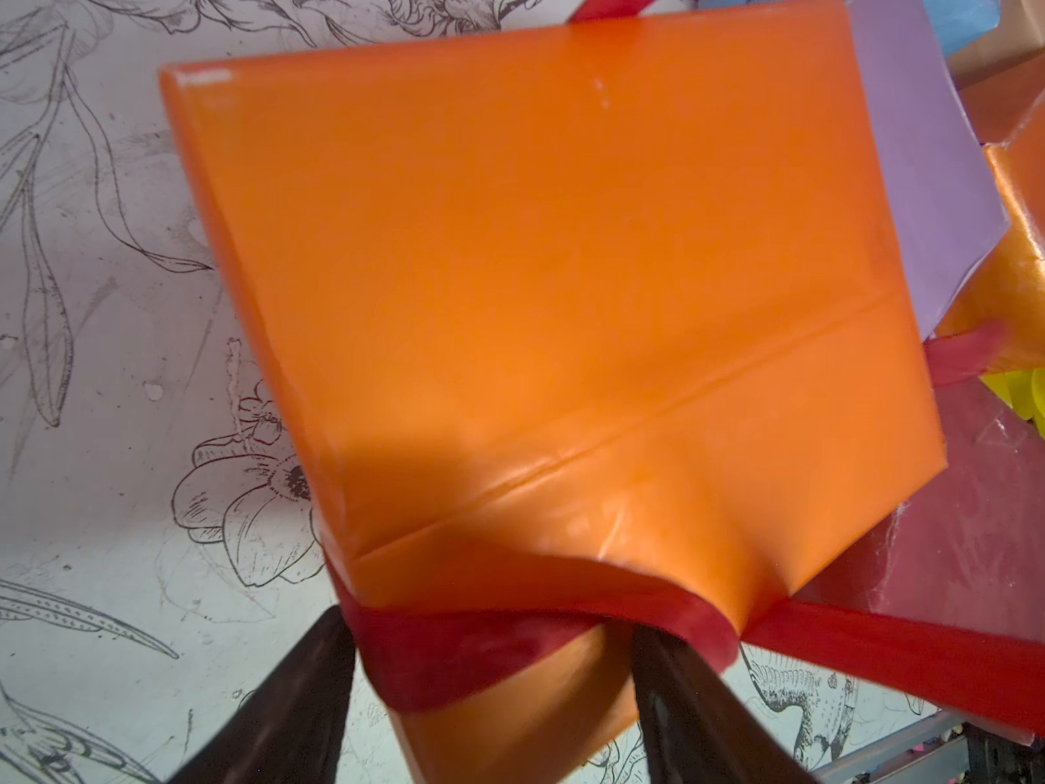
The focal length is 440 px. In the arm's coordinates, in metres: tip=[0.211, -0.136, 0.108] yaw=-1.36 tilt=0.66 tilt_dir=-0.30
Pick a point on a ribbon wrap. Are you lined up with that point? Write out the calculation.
Ribbon wrap: at (468, 652)
Where the gripper would land if it went straight down: (496, 633)
Offset right in the picture ≈ -0.010 m
Offset up in the picture ≈ 0.004 m
Picture right, in the arm's axes = (cos(yaw), sin(yaw)) = (cos(-1.36), sin(-1.36)) = (0.209, -0.978)
Picture up, in the arm's axes = (-sin(yaw), cos(yaw)) = (0.978, 0.209)
Move = offset right × picture right + offset up × picture up = -0.010 × (0.209, -0.978) + 0.004 × (0.978, 0.209) = (0.002, 0.011) m
New position = tip + move = (0.211, -0.136) + (0.002, 0.011) = (0.213, -0.125) m
Distance to move = √(0.002² + 0.011²) = 0.011 m
Lined up (within 0.02 m)? 0.011 < 0.02, so yes
